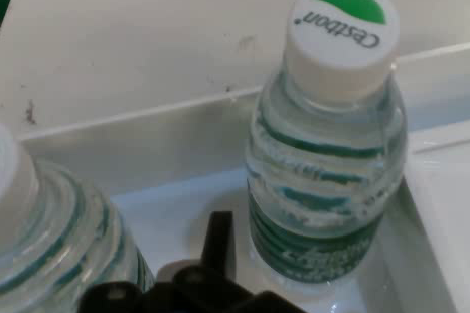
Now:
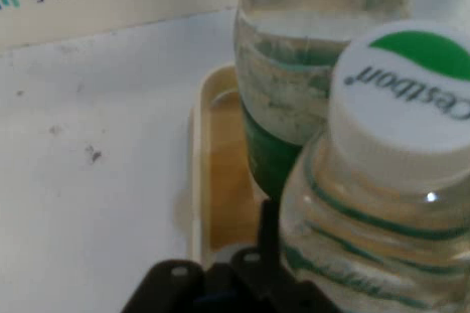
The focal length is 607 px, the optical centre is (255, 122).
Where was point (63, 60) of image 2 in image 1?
out of view
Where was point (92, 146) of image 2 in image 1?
out of view
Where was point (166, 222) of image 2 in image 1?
out of view
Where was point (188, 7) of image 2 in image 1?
out of view
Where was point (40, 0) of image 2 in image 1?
out of view
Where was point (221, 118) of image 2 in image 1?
out of view
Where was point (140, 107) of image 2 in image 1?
out of view
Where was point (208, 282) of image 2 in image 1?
on the gripper
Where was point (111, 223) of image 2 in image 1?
out of view
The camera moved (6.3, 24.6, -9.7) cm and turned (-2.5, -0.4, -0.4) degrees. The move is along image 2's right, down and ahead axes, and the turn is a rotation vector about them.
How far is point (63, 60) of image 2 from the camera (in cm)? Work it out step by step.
Match in image 1: out of view, so can't triangulate
Depth ≈ 35.4 cm
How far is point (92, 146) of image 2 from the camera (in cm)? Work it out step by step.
Match in image 1: out of view, so can't triangulate
Depth ≈ 32.7 cm
